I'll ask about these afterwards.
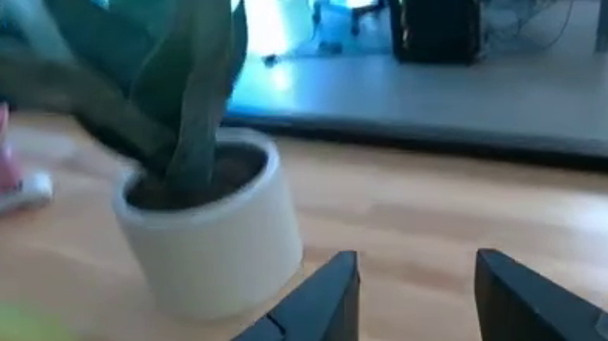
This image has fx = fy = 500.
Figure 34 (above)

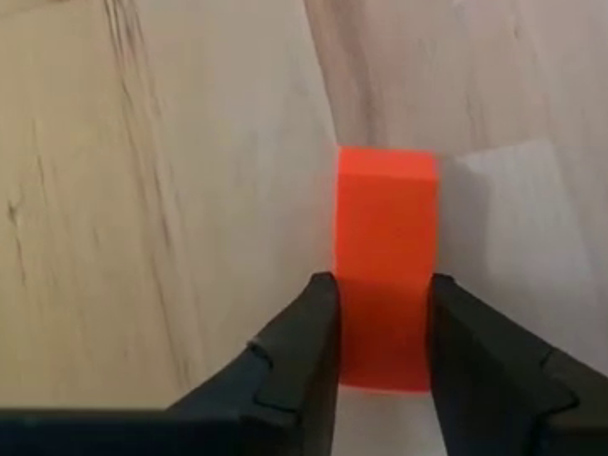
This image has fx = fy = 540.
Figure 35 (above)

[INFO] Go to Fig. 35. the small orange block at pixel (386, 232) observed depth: 4 in
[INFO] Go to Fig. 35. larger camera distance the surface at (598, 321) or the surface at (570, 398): the surface at (598, 321)
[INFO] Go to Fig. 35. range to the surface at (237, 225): 4 in
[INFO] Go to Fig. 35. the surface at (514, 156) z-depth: 4 in
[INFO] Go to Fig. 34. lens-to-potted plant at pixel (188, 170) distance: 11 in
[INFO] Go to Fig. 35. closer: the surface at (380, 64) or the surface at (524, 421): the surface at (524, 421)
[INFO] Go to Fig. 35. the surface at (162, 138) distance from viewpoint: 4 in
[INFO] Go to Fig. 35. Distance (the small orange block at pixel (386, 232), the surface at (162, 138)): 2 in
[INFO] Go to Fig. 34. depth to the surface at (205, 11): 9 in
